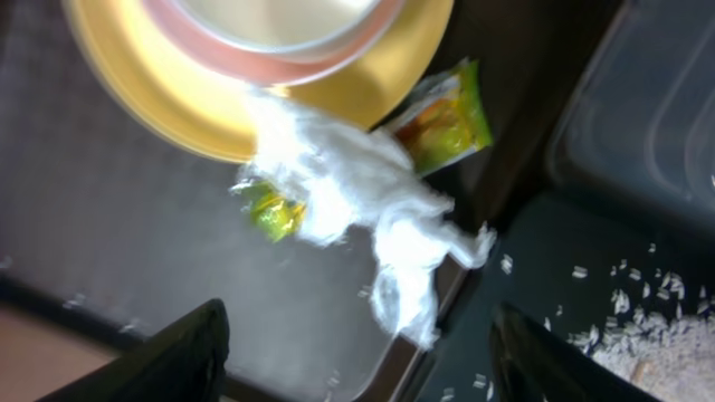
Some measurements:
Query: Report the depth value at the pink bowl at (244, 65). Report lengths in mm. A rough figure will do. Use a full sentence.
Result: In this image, the depth of the pink bowl is roughly 145 millimeters.
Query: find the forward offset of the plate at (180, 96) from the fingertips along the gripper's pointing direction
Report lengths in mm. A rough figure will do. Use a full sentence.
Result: Depth-wise, along the approach, the plate at (180, 96) lies in front of the fingers by 131 millimeters.
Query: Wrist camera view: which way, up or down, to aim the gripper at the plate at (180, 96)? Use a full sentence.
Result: In the wrist camera frame, the gripper points at the plate at (180, 96) by going up.
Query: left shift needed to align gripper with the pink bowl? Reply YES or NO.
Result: YES
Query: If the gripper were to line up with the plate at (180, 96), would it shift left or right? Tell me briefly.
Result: The plate at (180, 96) is positioned to the gripper's left.
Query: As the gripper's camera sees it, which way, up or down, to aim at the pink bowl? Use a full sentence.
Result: In this camera frame, the fingers aim at the pink bowl once they move up.
